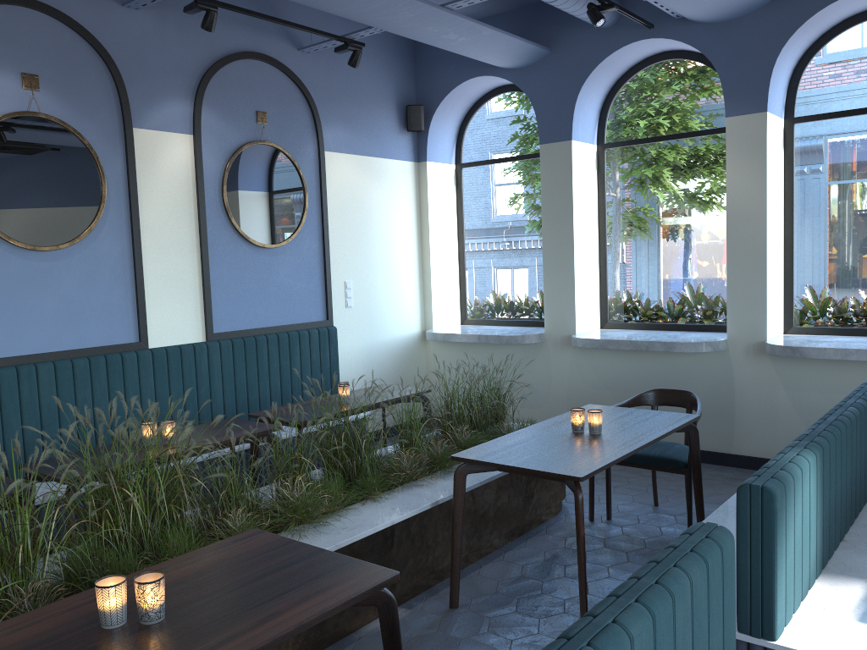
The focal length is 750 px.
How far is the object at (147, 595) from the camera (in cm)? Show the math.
Endpoints: (148, 572), (151, 624)
True size ~ 13.9 cm
Size in the image = sqrt((151 - 148)**2 + (624 - 572)**2) = 52 px
Depth = focal length * true size / size in the image = 750 * 13.9 / 52 = 200.5 cm
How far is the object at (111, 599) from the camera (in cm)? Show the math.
Endpoints: (110, 575), (115, 628)
True size ~ 14.0 cm
Size in the image = sqrt((115 - 110)**2 + (628 - 575)**2) = 53 px
Depth = focal length * true size / size in the image = 750 * 14.0 / 53 = 198.1 cm
